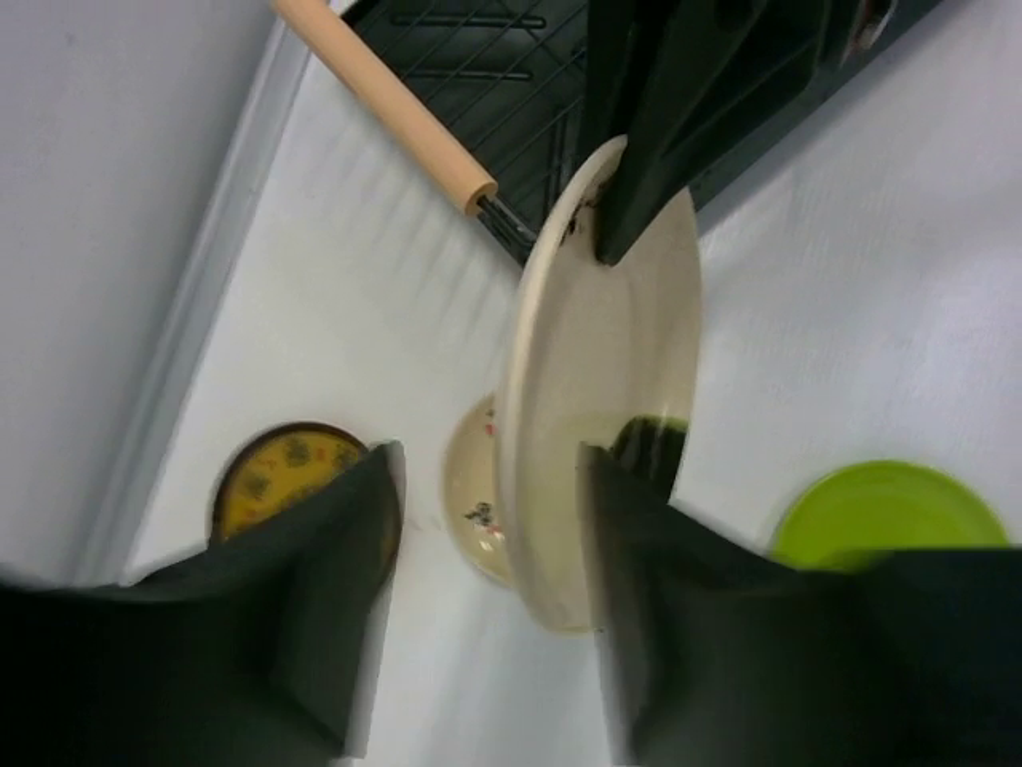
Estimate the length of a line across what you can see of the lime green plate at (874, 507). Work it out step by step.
Physical span ≈ 12.9 cm
Opposite edges: (779, 527), (978, 497)
Apparent span = sqrt((978 - 779)^2 + (527 - 497)^2) = 201 px
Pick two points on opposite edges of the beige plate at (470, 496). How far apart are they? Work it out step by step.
Physical span ≈ 11.0 cm
Opposite edges: (465, 415), (479, 568)
Apparent span = sqrt((479 - 465)^2 + (568 - 415)^2) = 154 px
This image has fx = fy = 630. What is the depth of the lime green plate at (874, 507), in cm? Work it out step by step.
Depth = focal length * physical span / apparent span = 630 * 12.9 / 201 = 40.4 cm
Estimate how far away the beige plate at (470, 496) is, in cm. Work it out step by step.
Depth = focal length * physical span / apparent span = 630 * 11.0 / 154 = 45.0 cm
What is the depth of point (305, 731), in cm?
8.4
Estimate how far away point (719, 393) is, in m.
0.446
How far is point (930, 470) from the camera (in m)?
0.412
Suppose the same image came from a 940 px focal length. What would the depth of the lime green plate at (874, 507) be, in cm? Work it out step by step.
Depth = focal length * physical span / apparent span = 940 * 12.9 / 201 = 60.3 cm
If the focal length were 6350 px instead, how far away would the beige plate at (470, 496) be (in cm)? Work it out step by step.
Depth = focal length * physical span / apparent span = 6350 * 11.0 / 154 = 453.6 cm
